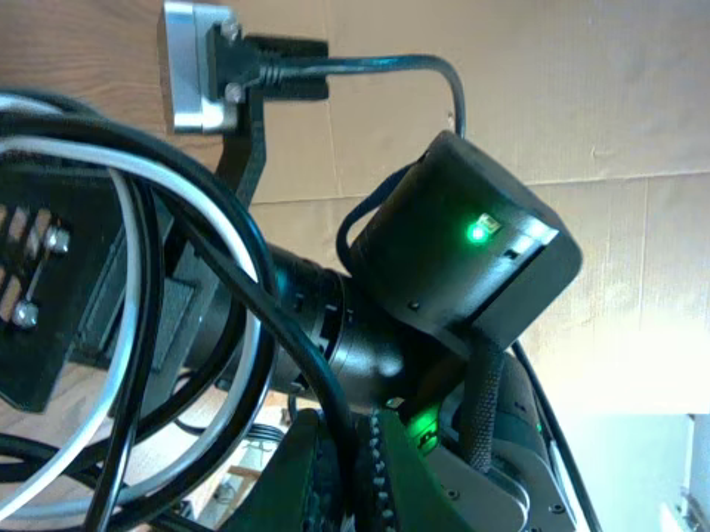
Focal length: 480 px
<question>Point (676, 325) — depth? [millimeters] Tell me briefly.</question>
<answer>The picture puts point (676, 325) at a depth of 800 millimetres.</answer>
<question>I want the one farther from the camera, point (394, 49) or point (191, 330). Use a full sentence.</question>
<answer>Depth comparison of point (394, 49) and point (191, 330): the farther is point (394, 49).</answer>
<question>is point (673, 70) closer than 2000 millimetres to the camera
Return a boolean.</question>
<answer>True</answer>
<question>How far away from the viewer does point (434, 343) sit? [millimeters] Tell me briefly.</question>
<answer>Looking through the camera, point (434, 343) is about 199 millimetres away.</answer>
